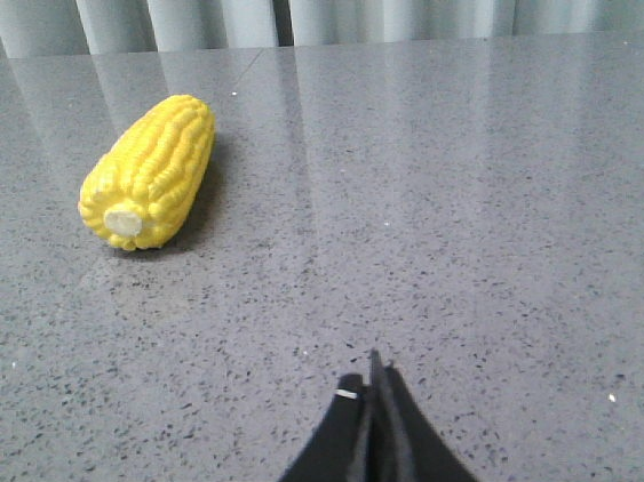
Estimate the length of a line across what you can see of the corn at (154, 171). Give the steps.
Actual span ≈ 5.2 cm
Endpoints: (116, 143), (192, 200)
Span in pixels = sqrt((192 - 116)^2 + (200 - 143)^2) = 95 px
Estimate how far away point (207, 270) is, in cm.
27.4
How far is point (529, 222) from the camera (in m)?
0.299
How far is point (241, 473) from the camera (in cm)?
17.5
